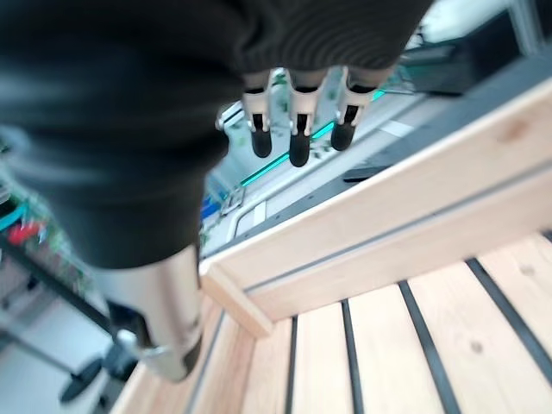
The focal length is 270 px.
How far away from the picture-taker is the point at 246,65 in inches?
2.47

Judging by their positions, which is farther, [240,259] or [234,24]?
[240,259]

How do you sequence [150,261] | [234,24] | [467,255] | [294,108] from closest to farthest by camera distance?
[234,24] < [150,261] < [294,108] < [467,255]

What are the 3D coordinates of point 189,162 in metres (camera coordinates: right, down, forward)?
(-0.016, -0.013, 0.060)

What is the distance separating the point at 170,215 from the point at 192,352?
0.059 m

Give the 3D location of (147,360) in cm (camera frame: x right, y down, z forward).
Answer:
(-3.9, 4.7, 9.2)

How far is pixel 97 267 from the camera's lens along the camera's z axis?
7.0cm

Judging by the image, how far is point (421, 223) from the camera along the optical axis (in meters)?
0.269

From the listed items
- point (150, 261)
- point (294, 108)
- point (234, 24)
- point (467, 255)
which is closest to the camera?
point (234, 24)

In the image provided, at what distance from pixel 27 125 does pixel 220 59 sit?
37mm

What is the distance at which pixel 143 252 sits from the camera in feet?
0.229

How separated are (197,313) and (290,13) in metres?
0.088

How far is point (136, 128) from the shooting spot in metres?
0.051

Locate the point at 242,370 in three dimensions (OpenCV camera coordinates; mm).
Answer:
(-25, 184, 335)

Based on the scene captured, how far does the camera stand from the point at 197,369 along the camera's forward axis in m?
0.298

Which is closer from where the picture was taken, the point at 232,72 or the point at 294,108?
the point at 232,72

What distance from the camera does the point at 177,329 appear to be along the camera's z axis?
89 mm

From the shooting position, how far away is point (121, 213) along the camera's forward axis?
6.2 cm

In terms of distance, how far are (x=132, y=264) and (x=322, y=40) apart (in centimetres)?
7.0

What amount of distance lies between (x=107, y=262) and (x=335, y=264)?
0.894ft

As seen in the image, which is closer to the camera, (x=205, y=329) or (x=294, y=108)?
(x=294, y=108)

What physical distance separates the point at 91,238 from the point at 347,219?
0.253 m

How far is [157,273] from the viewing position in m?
0.075
